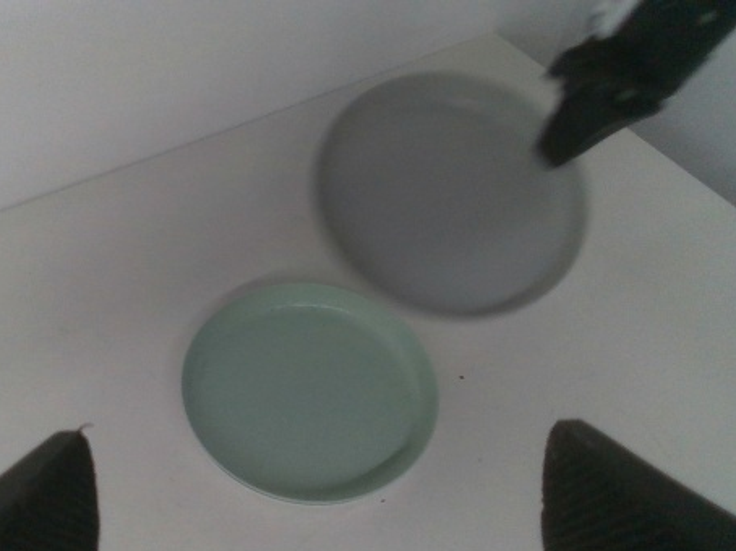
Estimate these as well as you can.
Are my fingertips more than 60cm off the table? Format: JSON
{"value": false}
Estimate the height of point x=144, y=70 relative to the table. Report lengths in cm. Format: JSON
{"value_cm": 9.1}
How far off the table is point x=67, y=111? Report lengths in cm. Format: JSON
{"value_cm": 7.6}
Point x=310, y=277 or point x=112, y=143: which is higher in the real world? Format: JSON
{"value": "point x=112, y=143"}
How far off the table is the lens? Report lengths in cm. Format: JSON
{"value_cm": 47.1}
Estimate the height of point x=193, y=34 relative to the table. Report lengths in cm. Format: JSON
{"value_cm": 11.1}
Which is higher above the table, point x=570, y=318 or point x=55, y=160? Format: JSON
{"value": "point x=55, y=160"}
